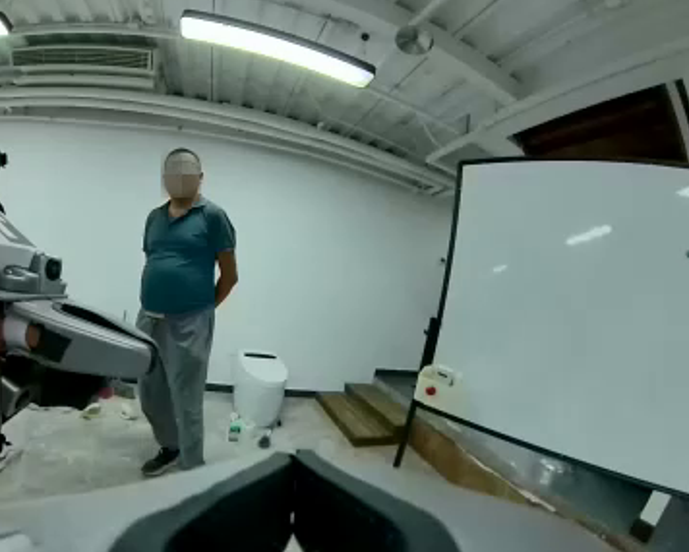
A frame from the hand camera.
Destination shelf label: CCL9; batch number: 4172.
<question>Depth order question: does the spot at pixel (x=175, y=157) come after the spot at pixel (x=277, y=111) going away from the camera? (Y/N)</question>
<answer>N.</answer>
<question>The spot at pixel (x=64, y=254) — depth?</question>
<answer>2.01 m.</answer>
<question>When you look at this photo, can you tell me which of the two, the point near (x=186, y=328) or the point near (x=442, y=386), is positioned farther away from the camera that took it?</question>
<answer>The point near (x=186, y=328).</answer>
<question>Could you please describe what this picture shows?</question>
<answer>The picture shows a man in a teal polo shirt and grey trousers standing in a white-walled room, with a large whiteboard on the right, a white bin-like or toilet-like fixture near the wall, wooden steps and part of a robotic machine on the left.</answer>
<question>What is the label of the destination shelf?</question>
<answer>CCL9</answer>
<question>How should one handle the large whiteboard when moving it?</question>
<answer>Hold it firmly by its frame.</answer>
